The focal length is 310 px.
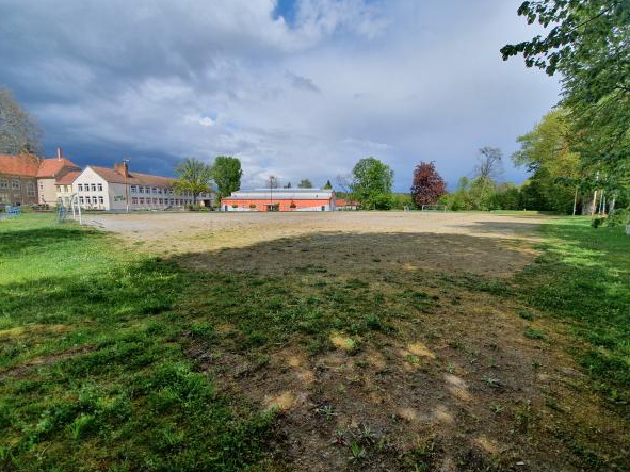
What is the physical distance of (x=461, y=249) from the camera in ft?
38.2

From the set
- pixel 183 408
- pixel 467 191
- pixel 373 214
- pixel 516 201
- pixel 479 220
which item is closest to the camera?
pixel 183 408

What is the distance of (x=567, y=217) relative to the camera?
114 ft

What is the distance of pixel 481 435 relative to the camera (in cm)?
248

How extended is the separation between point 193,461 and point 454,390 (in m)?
2.41

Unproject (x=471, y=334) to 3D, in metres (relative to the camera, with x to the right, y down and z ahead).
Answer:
(2.19, 1.37, 4.33)

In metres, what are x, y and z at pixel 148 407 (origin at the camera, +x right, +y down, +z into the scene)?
(-1.49, 1.54, 2.77)

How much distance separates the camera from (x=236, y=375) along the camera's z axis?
3.30 metres

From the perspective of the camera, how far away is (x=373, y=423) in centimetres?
260

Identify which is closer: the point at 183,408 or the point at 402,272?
the point at 183,408

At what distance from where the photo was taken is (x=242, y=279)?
7.18 meters

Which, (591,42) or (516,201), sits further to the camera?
(516,201)

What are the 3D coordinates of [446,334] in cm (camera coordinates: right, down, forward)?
(182, 136, 430)

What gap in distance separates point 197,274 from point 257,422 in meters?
5.69

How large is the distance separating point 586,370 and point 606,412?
829mm

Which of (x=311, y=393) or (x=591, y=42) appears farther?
(x=591, y=42)

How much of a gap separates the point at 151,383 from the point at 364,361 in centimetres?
225

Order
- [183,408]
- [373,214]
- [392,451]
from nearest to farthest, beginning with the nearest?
1. [392,451]
2. [183,408]
3. [373,214]

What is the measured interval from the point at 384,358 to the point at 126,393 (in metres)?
2.71

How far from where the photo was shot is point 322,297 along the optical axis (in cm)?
579

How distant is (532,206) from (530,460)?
241 feet

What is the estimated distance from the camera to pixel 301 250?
37.6 feet

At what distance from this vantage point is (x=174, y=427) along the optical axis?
2.51 m
